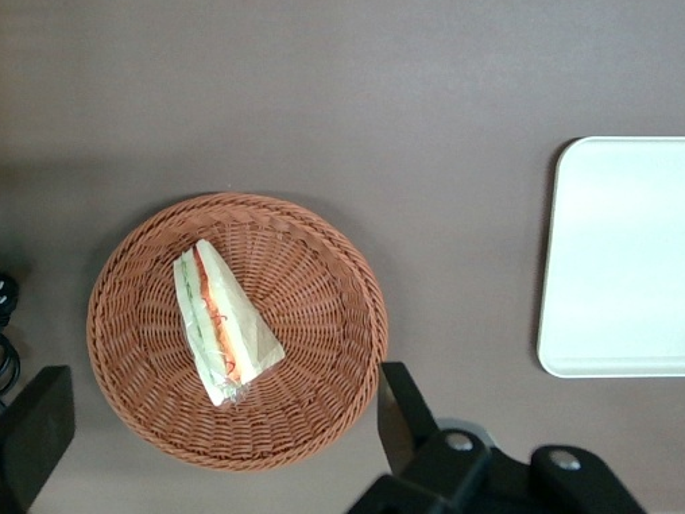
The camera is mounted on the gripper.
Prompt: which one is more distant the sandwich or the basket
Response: basket

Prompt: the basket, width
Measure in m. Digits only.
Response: 0.289

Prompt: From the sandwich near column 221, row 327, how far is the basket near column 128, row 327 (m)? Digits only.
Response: 0.135

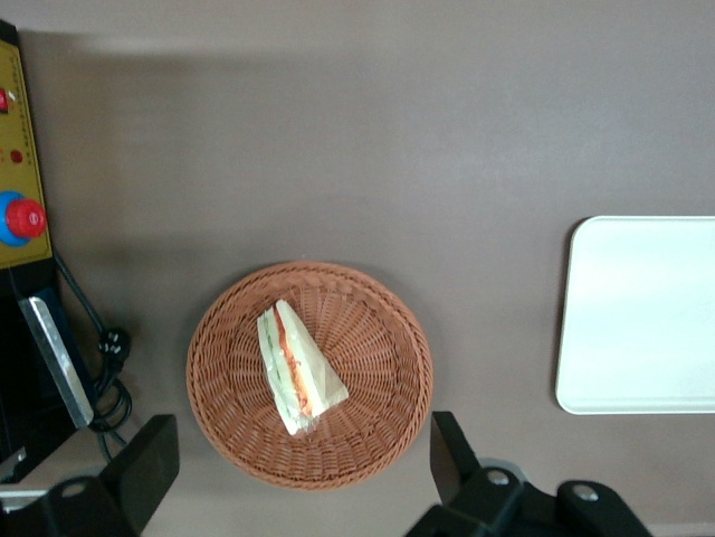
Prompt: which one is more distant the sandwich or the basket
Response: basket

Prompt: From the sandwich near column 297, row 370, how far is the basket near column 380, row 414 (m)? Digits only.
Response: 0.158

